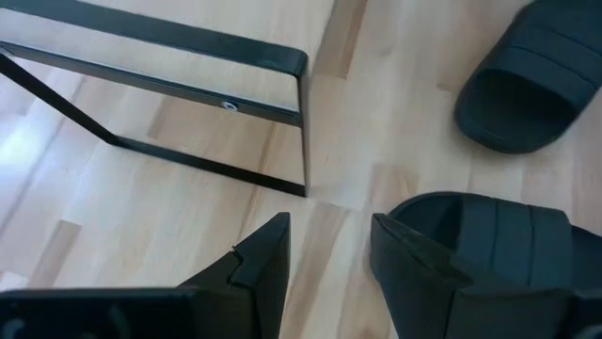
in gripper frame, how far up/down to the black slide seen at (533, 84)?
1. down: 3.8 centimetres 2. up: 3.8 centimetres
2
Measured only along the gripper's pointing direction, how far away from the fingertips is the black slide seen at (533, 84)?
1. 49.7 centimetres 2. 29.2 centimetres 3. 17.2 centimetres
3
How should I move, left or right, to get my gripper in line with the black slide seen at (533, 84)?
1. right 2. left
1
